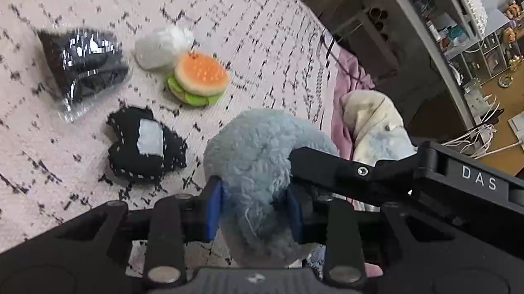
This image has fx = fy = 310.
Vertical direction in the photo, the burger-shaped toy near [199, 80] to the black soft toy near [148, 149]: down.
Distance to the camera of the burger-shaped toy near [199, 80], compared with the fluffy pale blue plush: farther.
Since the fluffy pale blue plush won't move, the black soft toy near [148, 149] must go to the right in the image to meet it.
